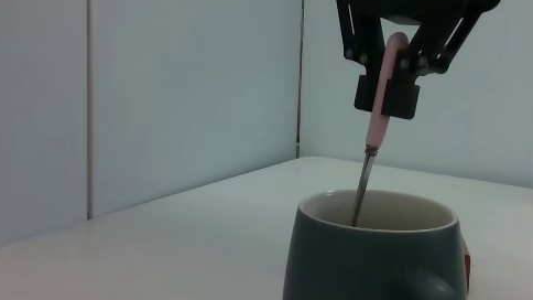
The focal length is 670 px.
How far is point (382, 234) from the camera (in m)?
0.285
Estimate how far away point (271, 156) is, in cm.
89.1
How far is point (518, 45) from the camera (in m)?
0.801
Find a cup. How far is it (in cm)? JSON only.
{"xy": [374, 293], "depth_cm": 28.4}
